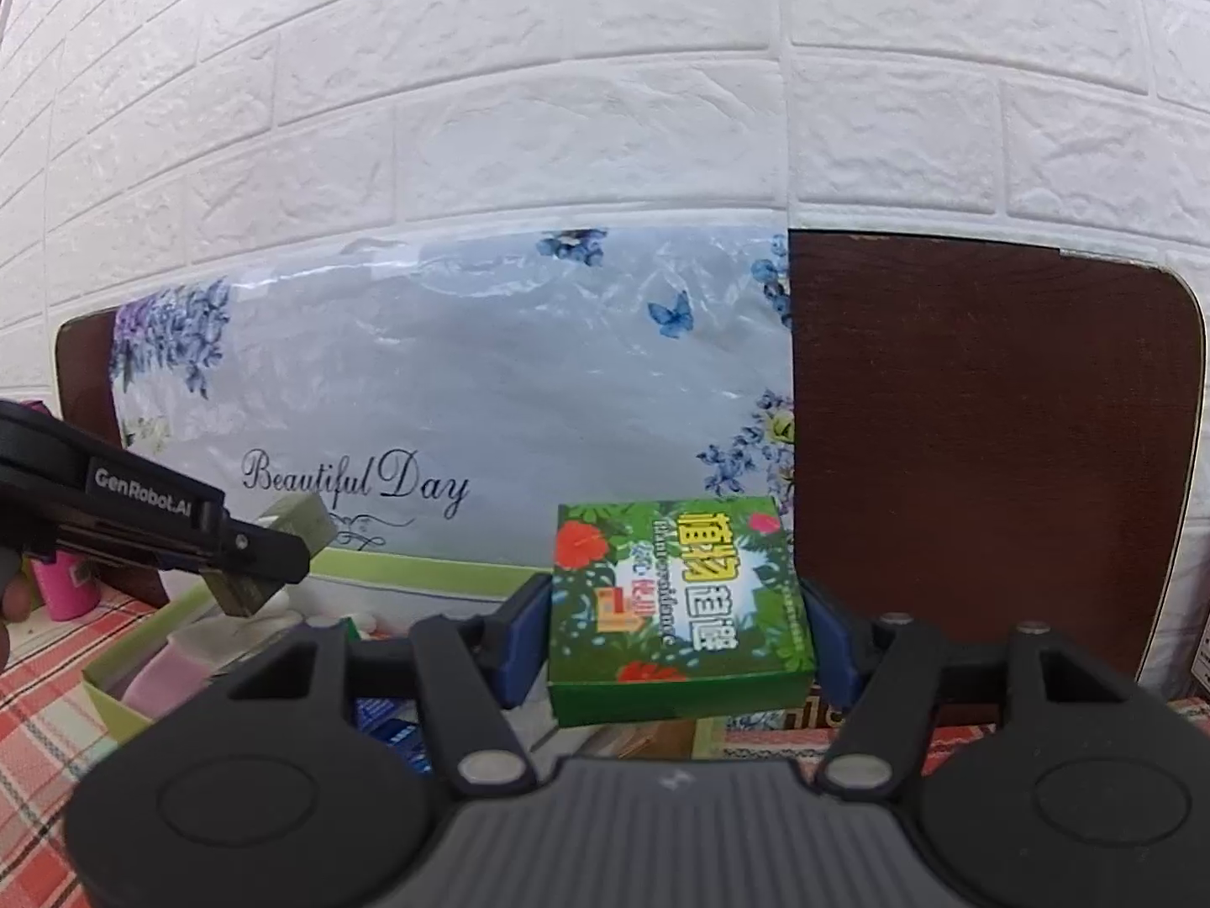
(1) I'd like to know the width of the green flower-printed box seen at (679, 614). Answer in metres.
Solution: about 0.051 metres
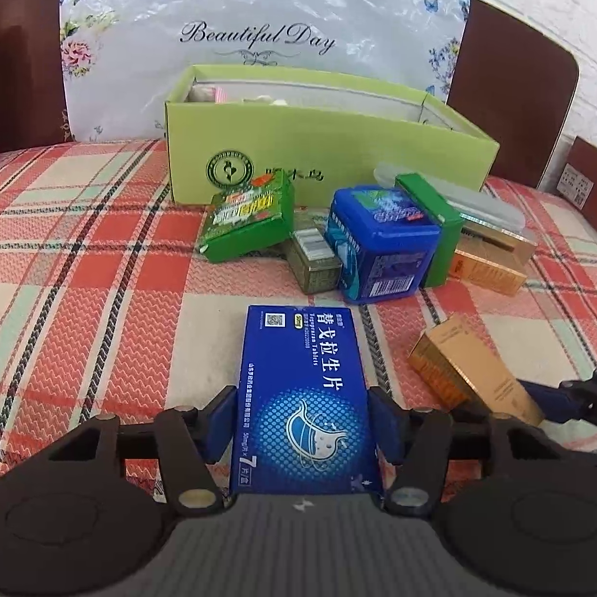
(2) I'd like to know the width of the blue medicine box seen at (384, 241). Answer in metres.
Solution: about 0.067 metres
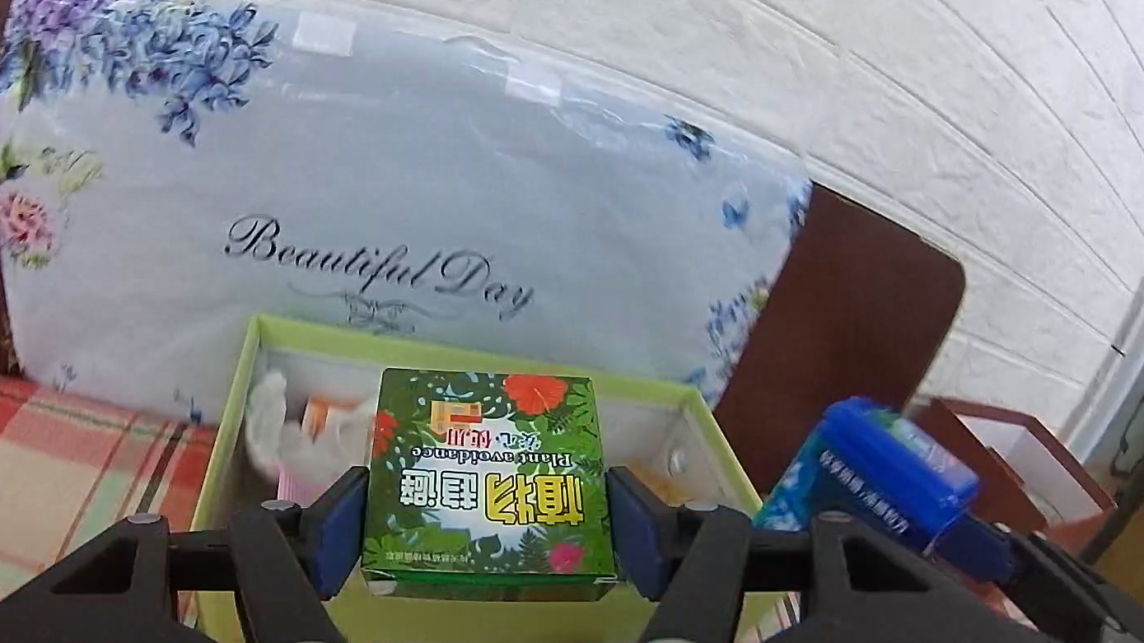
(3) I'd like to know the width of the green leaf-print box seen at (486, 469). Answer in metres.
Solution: about 0.055 metres
